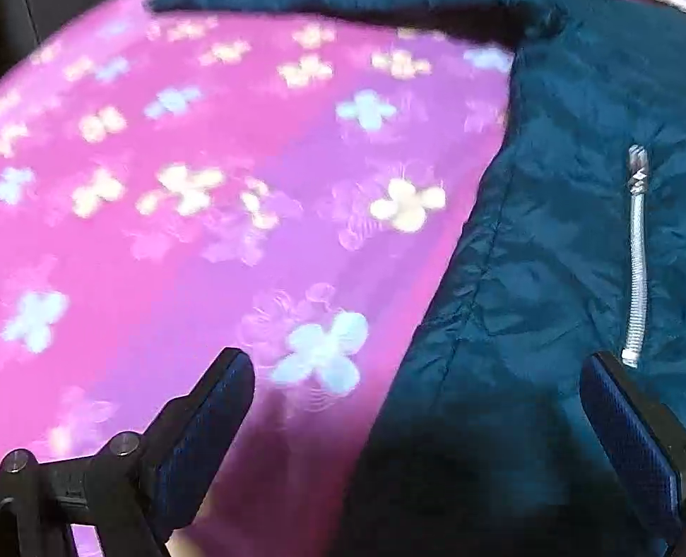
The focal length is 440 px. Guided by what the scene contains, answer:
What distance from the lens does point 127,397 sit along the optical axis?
176mm

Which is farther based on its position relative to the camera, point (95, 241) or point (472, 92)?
point (472, 92)

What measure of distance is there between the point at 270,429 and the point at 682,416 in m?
0.16

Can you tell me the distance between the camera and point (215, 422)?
9.3 centimetres

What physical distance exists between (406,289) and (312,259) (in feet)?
0.16

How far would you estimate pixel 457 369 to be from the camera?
0.503 feet

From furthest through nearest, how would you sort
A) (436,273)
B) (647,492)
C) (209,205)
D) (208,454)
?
1. (209,205)
2. (436,273)
3. (208,454)
4. (647,492)

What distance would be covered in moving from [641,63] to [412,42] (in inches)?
8.38

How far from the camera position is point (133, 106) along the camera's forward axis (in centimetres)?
30.2

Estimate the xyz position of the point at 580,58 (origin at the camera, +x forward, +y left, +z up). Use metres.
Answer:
(0.269, -0.180, 0.171)

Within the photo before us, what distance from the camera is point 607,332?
15.5cm

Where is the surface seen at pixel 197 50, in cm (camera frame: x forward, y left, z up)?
(34.8, 14.3, 20.4)

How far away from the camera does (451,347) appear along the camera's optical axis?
15.8 centimetres

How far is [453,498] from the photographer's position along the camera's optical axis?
0.13 meters

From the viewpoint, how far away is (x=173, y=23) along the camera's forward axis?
1.282 feet

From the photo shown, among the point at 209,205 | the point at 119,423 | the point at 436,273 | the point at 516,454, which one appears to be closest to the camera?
the point at 516,454

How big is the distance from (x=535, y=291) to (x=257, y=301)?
12.4 cm

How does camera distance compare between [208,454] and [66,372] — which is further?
[66,372]

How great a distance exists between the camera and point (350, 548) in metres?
0.13

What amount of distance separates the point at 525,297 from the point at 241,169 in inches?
6.96

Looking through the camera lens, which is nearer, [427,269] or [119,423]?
[119,423]

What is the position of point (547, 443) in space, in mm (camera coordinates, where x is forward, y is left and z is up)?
(131, -69, -59)

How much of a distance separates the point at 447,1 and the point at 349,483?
1.173ft
